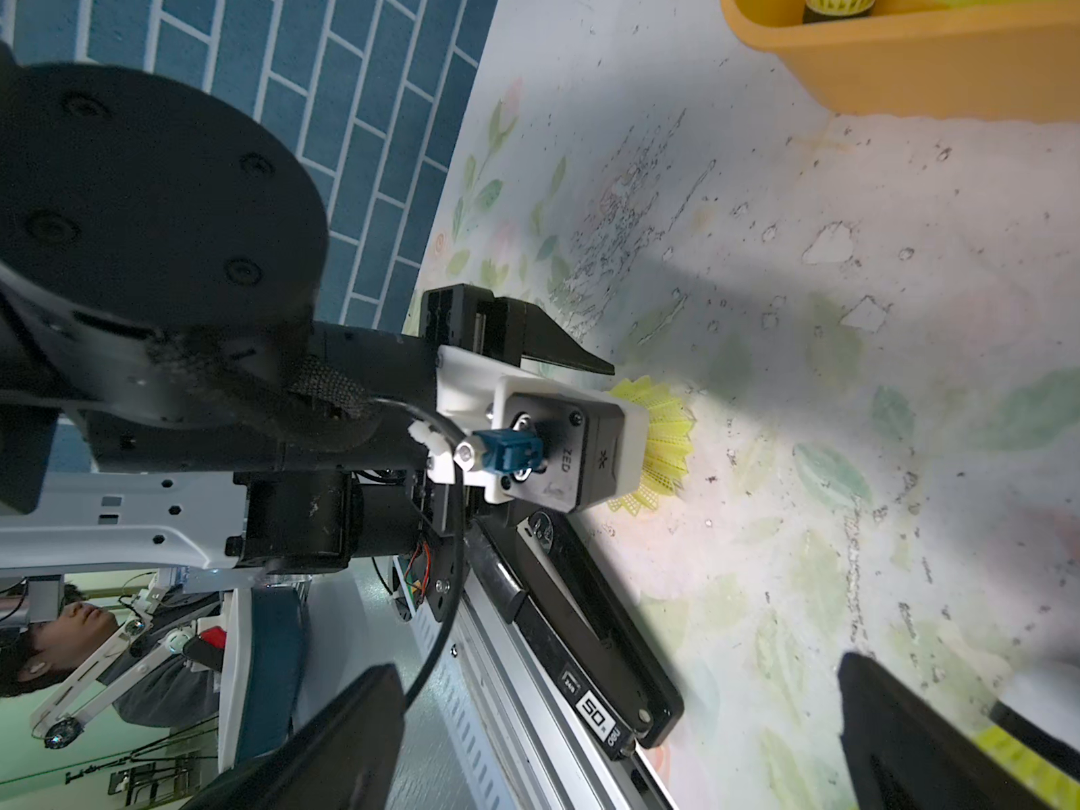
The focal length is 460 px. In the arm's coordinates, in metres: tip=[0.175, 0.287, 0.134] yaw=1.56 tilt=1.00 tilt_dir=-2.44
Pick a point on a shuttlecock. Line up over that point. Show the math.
Shuttlecock: pixel (664, 435)
Spot straight below the gripper: (838, 612)
Error right in the image ≈ -0.083 m
Error up in the image ≈ 0.077 m
Image right, in the arm's axes = (cos(yaw), sin(yaw)) = (cos(1.56), sin(1.56)) = (0.011, 1.000)
Image up, in the arm's axes = (-sin(yaw), cos(yaw)) = (-1.000, 0.011)
Move = error right * image right + error up * image up = -0.083 * (0.011, 1.000) + 0.077 * (-1.000, 0.011) = (-0.078, -0.082) m
Target = tip + move = (0.175, 0.287) + (-0.078, -0.082) = (0.097, 0.205) m
Length of the move = sqrt((-0.078)^2 + (-0.082)^2) = 0.113 m
Already lined up (within 0.02 m)? 0.113 >= 0.02, so no
